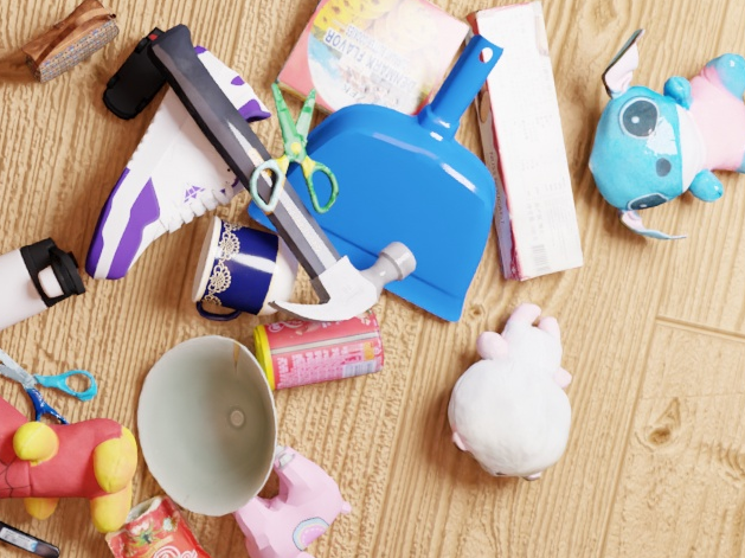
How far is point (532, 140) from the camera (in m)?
1.09
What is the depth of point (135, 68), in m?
1.03
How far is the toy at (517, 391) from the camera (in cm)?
110.8
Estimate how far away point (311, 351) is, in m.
1.05
